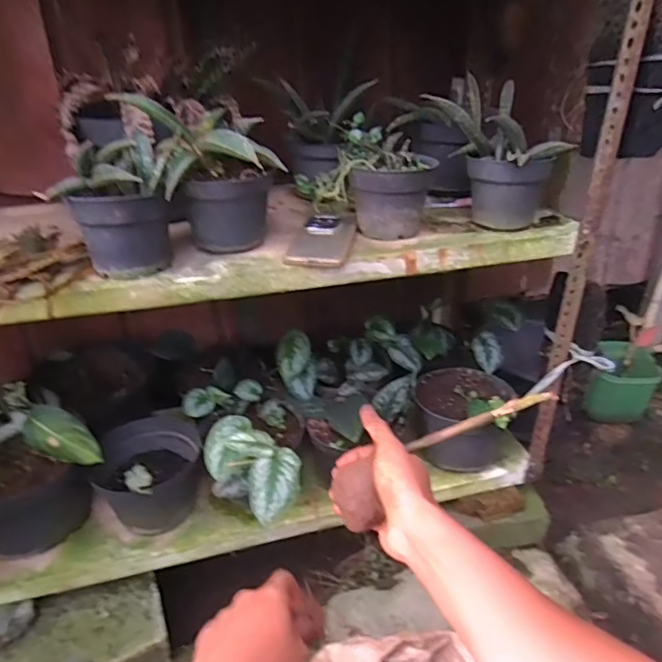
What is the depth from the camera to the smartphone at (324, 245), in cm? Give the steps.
Edges: (285, 254), (353, 240)
True span across the line of sight ≈ 9.4 cm
Apparent span = √((353 - 285)² + (254 - 240)²) = 69 px
Focal length ≈ 520 px
Distance = focal length · true span / apparent span = 520 · 9.4 / 69 = 70.8 cm
